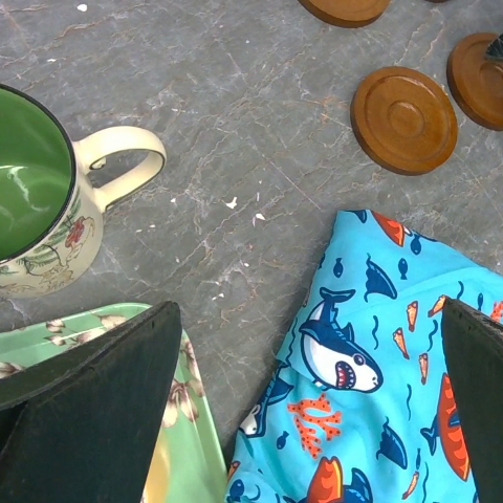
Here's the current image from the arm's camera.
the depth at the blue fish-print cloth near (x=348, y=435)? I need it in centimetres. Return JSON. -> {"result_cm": 32.9}
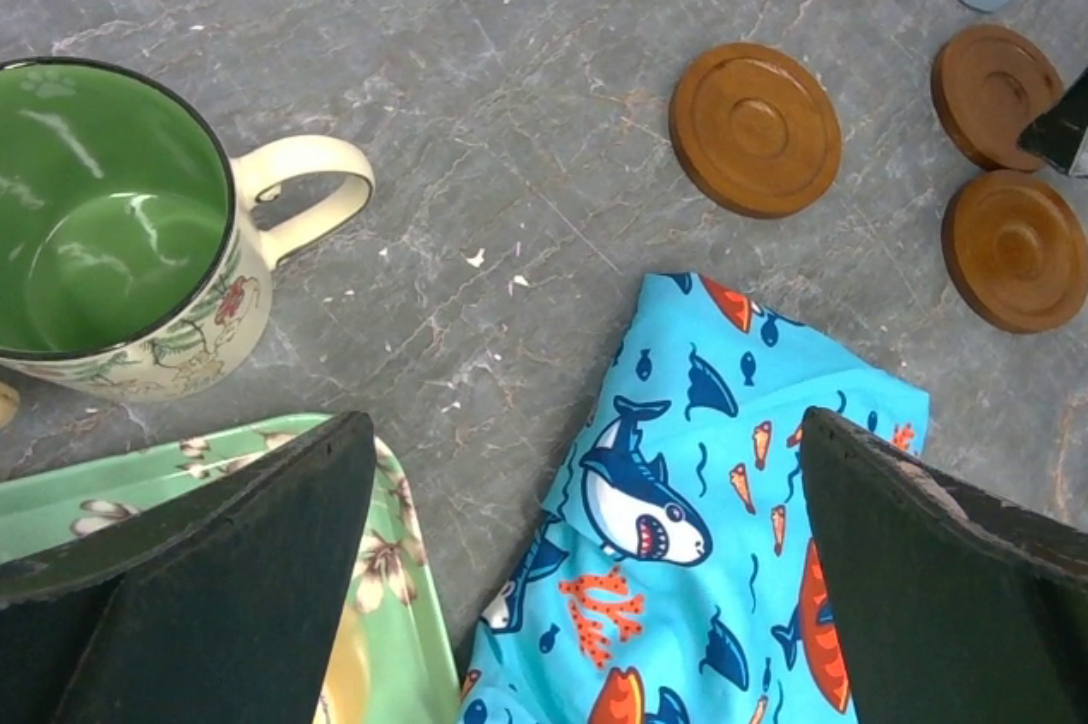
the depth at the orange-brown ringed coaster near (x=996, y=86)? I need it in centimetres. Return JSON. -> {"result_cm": 50.6}
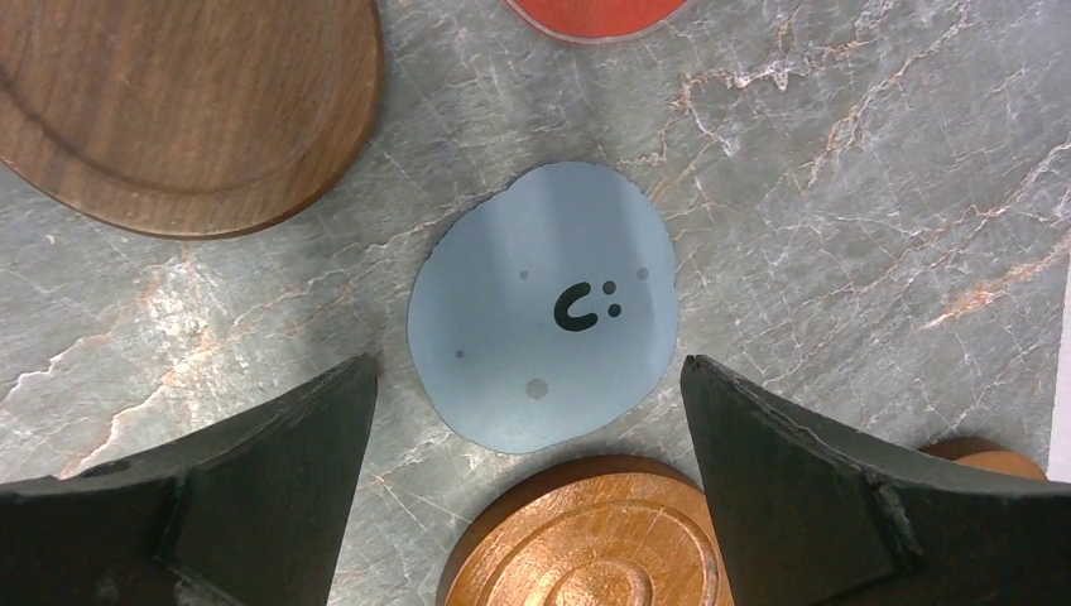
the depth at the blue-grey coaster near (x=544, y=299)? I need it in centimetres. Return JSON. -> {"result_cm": 16.1}
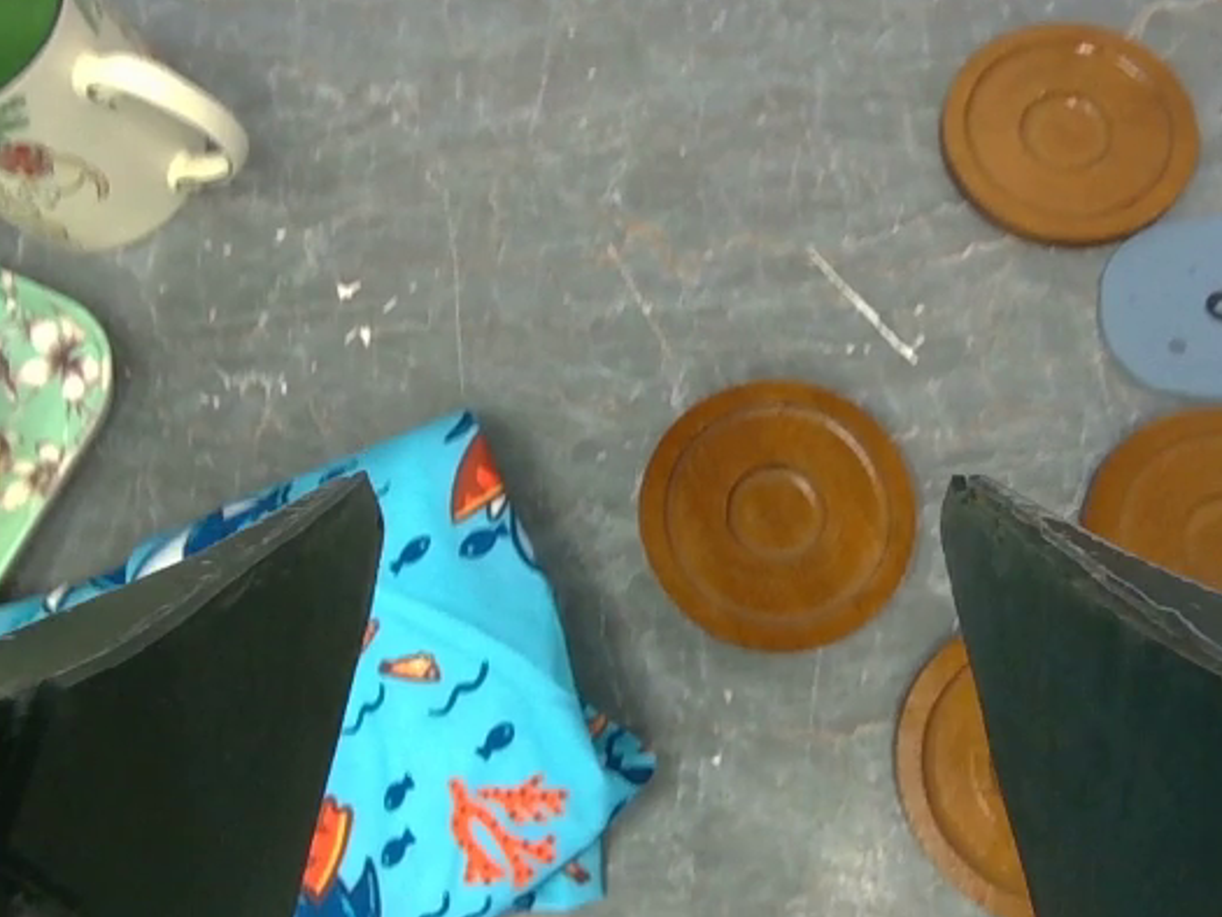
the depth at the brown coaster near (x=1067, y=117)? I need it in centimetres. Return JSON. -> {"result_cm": 44.7}
